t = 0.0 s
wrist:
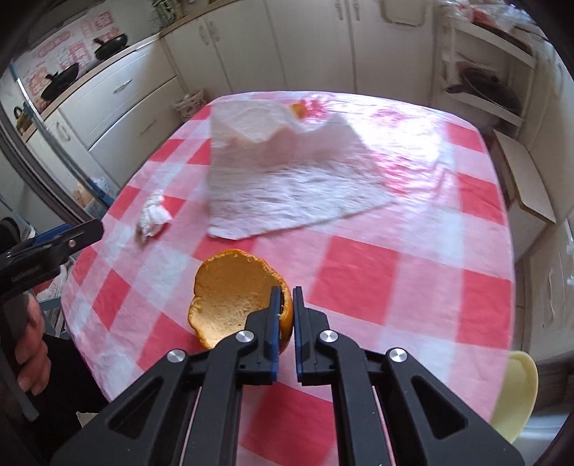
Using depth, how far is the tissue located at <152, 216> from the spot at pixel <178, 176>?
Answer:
Around 3.1 in
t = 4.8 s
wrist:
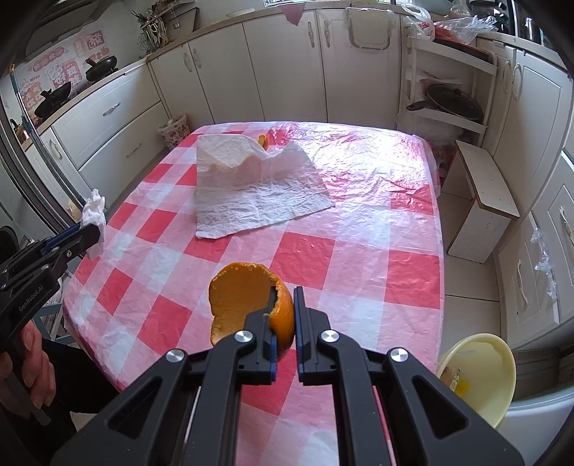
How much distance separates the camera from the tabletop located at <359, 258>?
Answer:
Around 7.9 in
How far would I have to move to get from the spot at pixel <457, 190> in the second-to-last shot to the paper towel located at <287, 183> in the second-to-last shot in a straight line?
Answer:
Around 6.7 in
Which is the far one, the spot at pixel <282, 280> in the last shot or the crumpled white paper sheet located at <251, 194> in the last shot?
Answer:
The crumpled white paper sheet located at <251, 194> in the last shot
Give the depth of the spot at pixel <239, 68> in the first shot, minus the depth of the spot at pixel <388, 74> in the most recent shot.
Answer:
8.7 in
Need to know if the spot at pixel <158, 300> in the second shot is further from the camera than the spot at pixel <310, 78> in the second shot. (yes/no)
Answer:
No
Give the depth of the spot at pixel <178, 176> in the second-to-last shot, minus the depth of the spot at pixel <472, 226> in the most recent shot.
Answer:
-9.2 in
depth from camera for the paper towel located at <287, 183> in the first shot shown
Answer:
Around 8.1 in
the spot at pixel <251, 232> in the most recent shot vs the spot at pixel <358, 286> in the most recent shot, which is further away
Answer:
The spot at pixel <251, 232> in the most recent shot
